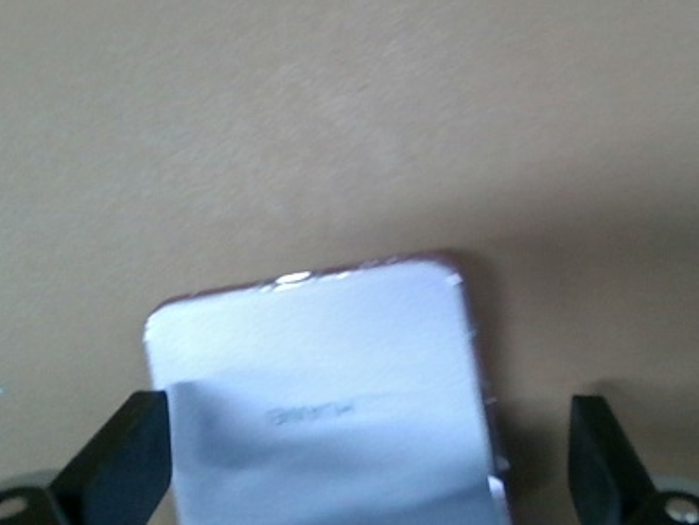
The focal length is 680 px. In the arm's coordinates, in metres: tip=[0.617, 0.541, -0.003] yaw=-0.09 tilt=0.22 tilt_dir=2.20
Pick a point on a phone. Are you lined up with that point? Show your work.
Phone: pixel (331, 416)
Where the gripper would land: (376, 412)
Offset right in the picture: about -0.007 m
Offset up in the picture: about 0.003 m
Picture right, in the arm's axes = (cos(yaw), sin(yaw)) = (cos(-0.09), sin(-0.09)) = (0.996, -0.090)
Picture up, in the arm's axes = (-sin(yaw), cos(yaw)) = (0.090, 0.996)
Move = offset right * picture right + offset up * picture up = -0.007 * (0.996, -0.090) + 0.003 * (0.090, 0.996) = (-0.007, 0.004) m
New position = tip + move = (0.617, 0.541) + (-0.007, 0.004) = (0.610, 0.545) m
Length of the move = sqrt((-0.007)^2 + 0.004^2) = 0.008 m
Lined up (within 0.02 m)? 0.008 < 0.02, so yes
